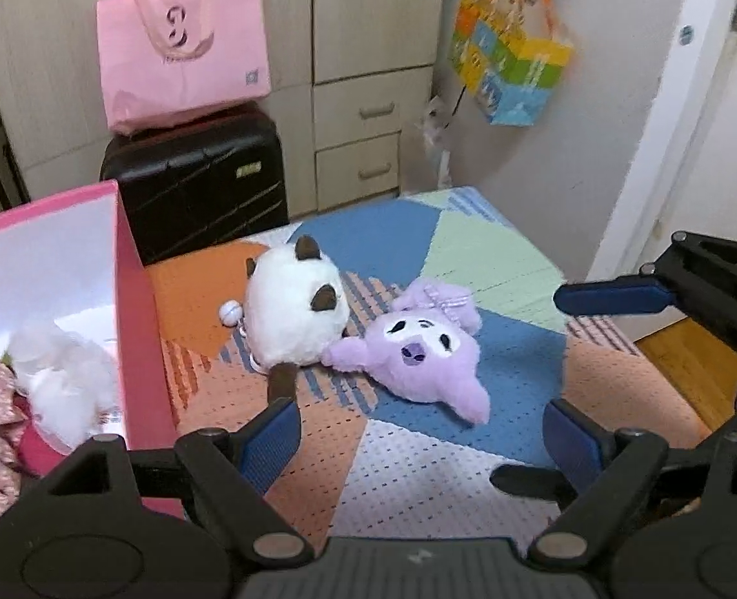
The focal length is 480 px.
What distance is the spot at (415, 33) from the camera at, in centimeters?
108.3 centimeters or so.

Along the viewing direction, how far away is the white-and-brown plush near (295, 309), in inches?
Looks like 11.6 inches.

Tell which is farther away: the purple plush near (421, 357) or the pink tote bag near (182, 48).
It would be the pink tote bag.

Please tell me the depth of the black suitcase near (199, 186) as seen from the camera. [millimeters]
Approximately 839 millimeters.

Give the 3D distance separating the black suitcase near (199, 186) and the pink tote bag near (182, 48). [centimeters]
Estimated: 26.4 centimeters.

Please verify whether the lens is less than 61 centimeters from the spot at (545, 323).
Yes

